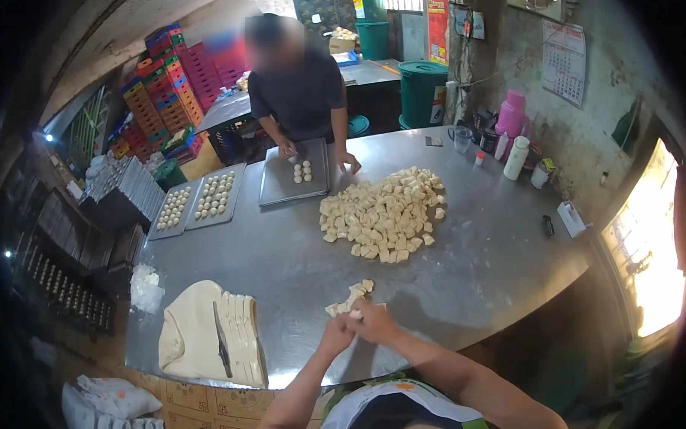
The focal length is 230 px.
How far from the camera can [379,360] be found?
1.932ft

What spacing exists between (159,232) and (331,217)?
108.1 centimetres

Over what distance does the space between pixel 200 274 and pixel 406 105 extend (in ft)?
6.133

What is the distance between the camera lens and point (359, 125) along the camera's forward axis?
1.923 m

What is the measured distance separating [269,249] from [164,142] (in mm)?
4279

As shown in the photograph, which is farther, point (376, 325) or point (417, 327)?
point (417, 327)

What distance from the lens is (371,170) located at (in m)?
1.122

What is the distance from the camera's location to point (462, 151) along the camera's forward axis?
3.752 feet

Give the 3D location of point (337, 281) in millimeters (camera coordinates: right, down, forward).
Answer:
(-19, 237, 792)

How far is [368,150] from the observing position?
1210mm

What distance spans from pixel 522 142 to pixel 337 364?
48.54 inches

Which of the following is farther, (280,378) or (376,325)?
(280,378)

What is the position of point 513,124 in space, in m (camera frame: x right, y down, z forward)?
(0.904, -0.479, 0.897)

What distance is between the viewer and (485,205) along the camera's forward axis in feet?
3.008

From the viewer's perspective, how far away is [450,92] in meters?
1.265

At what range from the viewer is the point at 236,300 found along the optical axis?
73.8 cm

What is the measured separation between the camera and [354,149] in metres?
1.206

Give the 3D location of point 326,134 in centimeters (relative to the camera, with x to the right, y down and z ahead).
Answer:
(-9.1, -44.7, 123.6)

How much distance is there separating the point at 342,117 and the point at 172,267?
3.779 feet

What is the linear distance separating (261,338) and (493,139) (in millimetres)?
1469
